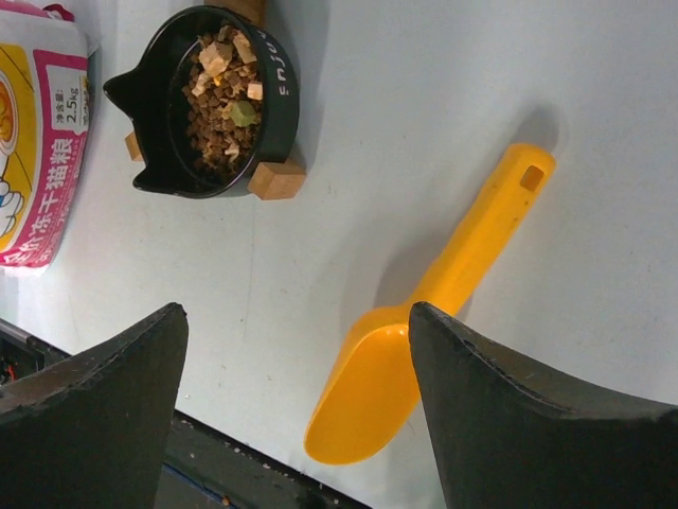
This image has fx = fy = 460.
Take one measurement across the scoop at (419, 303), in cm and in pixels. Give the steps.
Actual size ≈ 22.6 cm
Endpoints: (326, 463), (513, 144)
Apparent size = √((513 − 326)² + (463 − 144)²) = 370 px
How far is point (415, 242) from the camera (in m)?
0.295
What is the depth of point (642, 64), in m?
0.222
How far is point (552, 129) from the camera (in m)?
0.246
